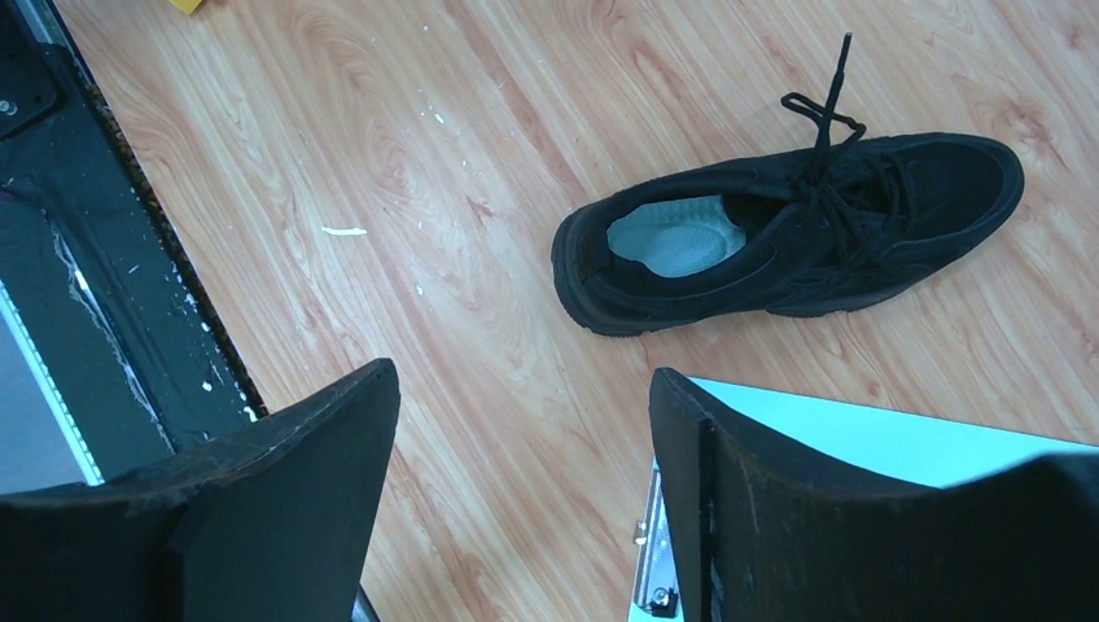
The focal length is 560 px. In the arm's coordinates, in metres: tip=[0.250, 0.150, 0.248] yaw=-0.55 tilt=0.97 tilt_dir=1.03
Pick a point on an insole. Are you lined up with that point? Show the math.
Insole: at (677, 236)
Spot straight below the gripper: (546, 366)
Offset right in the image ≈ 0.082 m
Offset up in the image ≈ 0.078 m
Image right, in the arm's axes = (cos(yaw), sin(yaw)) = (cos(-0.55), sin(-0.55)) = (0.853, -0.523)
Image up, in the arm's axes = (-sin(yaw), cos(yaw)) = (0.523, 0.853)
Move = offset right * image right + offset up * image up = 0.082 * (0.853, -0.523) + 0.078 * (0.523, 0.853) = (0.111, 0.024) m
New position = tip + move = (0.250, 0.150) + (0.111, 0.024) = (0.361, 0.174) m
Length of the move = sqrt(0.111^2 + 0.024^2) = 0.114 m
Lined up (within 0.02 m)? 0.114 >= 0.02, so no
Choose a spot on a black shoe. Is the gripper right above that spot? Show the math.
Black shoe: at (798, 233)
Spot straight below the gripper: (546, 366)
Offset right in the image ≈ 0.133 m
Offset up in the image ≈ 0.066 m
Image right, in the arm's axes = (cos(yaw), sin(yaw)) = (cos(-0.55), sin(-0.55)) = (0.853, -0.523)
Image up, in the arm's axes = (-sin(yaw), cos(yaw)) = (0.523, 0.853)
Move = offset right * image right + offset up * image up = 0.133 * (0.853, -0.523) + 0.066 * (0.523, 0.853) = (0.148, -0.013) m
New position = tip + move = (0.250, 0.150) + (0.148, -0.013) = (0.398, 0.137) m
Length of the move = sqrt(0.148^2 + (-0.013)^2) = 0.149 m
Lined up (within 0.02 m)? 0.149 >= 0.02, so no
